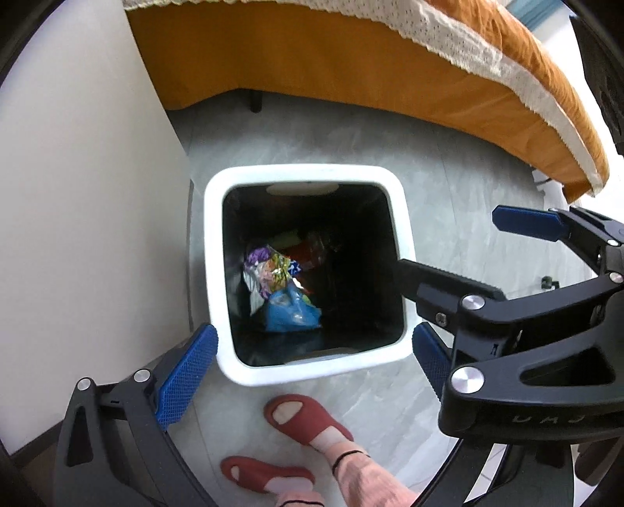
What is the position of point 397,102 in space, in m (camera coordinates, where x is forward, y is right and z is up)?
(0.443, 0.202, 0.374)

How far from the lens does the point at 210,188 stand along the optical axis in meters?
0.21

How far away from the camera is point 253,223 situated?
35.9 cm

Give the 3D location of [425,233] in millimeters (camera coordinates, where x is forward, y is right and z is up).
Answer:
(590, 306, 81)

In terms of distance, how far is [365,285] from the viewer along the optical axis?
339 mm

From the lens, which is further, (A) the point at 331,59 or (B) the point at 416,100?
(B) the point at 416,100

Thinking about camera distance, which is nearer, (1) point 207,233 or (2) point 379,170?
(1) point 207,233

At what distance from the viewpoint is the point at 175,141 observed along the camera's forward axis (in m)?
0.30

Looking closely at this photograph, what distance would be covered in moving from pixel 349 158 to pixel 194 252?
43.6 centimetres

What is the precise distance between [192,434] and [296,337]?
1.351 feet

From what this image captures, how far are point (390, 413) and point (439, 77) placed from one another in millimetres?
796

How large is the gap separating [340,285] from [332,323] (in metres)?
0.07

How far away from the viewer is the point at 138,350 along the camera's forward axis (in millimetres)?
197

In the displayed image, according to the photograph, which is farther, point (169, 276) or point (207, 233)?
point (169, 276)

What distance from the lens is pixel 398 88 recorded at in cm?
38.9

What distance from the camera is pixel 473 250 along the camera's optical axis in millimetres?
622

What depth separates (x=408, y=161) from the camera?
0.61m

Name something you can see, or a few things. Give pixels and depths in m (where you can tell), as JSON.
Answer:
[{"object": "cabinet wall", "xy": [90, 195]}, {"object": "floor", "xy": [449, 164], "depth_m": 0.643}, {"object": "bin", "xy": [308, 174], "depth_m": 0.229}, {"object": "bed", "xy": [351, 66], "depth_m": 0.335}, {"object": "bag", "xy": [291, 312], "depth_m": 0.373}]
